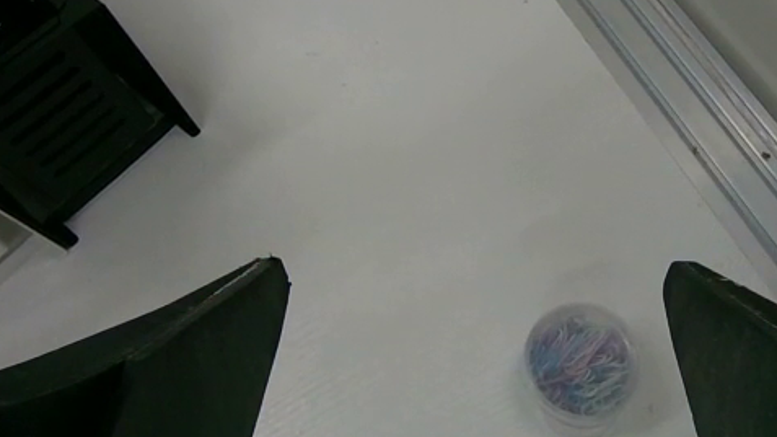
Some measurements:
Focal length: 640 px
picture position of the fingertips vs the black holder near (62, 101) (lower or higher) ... lower
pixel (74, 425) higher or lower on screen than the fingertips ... lower
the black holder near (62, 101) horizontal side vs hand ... left
